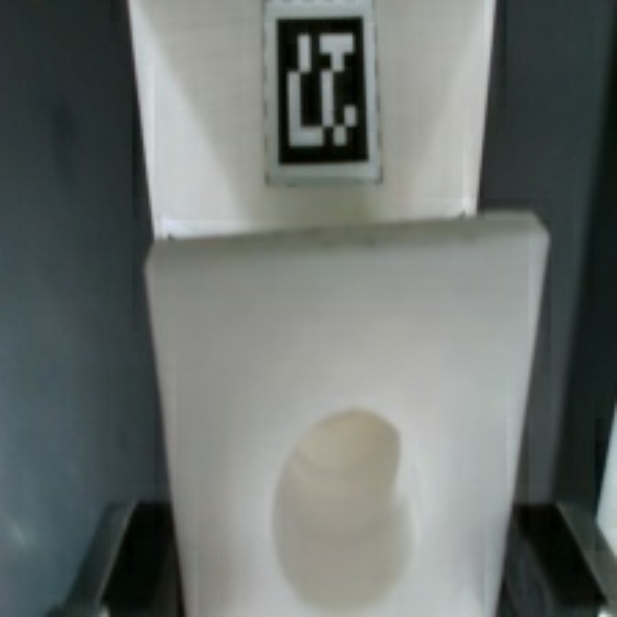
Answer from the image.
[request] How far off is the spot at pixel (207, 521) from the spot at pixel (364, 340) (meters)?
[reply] 0.03 m.
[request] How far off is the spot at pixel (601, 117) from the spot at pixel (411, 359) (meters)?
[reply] 0.10 m.
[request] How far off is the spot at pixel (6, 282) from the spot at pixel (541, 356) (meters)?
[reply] 0.16 m.
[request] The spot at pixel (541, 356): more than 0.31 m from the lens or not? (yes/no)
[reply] No.
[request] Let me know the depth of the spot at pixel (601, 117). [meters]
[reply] 0.12 m.
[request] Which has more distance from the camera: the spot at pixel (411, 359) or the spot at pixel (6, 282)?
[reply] The spot at pixel (6, 282).
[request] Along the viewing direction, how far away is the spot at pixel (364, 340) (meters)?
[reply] 0.06 m.
